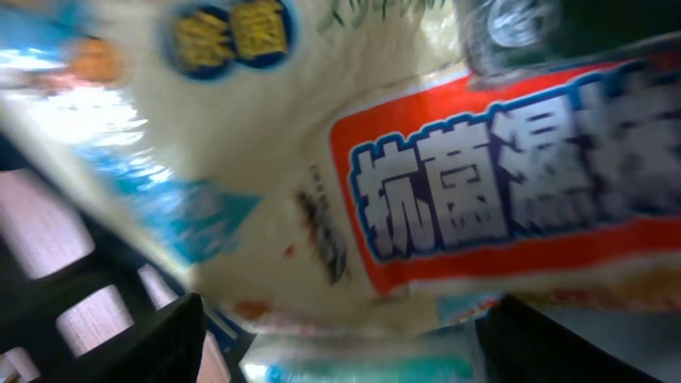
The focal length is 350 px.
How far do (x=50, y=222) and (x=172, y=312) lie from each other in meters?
0.036

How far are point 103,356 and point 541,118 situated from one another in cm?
9.2

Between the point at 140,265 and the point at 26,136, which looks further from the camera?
the point at 140,265

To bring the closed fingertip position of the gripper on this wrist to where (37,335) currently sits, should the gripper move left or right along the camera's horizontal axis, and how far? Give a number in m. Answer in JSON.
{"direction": "left", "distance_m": 0.068}

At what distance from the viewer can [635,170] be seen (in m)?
0.063

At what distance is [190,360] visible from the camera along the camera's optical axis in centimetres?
8.8

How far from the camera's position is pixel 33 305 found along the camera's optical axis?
7.7 centimetres

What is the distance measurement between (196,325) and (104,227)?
36mm

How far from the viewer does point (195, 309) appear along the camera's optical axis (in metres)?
0.091

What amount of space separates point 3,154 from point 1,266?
0.079 feet

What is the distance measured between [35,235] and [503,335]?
11.3 centimetres

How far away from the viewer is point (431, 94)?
0.071 m

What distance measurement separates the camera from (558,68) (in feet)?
0.209

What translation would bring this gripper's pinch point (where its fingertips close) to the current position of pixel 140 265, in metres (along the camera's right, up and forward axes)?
(-0.059, 0.012, 0.006)

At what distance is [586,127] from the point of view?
0.210 ft

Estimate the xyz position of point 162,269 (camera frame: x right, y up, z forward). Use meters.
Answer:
(-0.055, -0.024, 0.104)

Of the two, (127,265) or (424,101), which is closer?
(424,101)

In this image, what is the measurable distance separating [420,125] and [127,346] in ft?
0.236

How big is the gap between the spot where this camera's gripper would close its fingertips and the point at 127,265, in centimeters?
6.2

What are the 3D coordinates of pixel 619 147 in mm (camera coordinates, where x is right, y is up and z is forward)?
(51, 8, 63)

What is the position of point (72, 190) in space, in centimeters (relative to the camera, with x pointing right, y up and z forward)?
(-6.8, 0.0, 8.6)

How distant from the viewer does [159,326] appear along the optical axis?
0.242 ft

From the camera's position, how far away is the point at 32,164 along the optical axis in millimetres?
79
